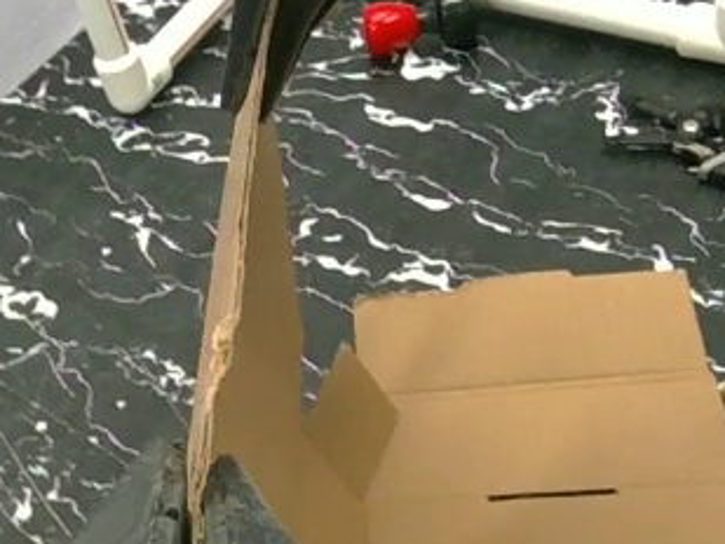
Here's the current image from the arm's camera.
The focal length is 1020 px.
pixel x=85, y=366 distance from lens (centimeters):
59
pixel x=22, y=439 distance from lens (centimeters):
56
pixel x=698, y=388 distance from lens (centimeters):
51
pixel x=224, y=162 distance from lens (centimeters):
70
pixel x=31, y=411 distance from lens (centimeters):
58
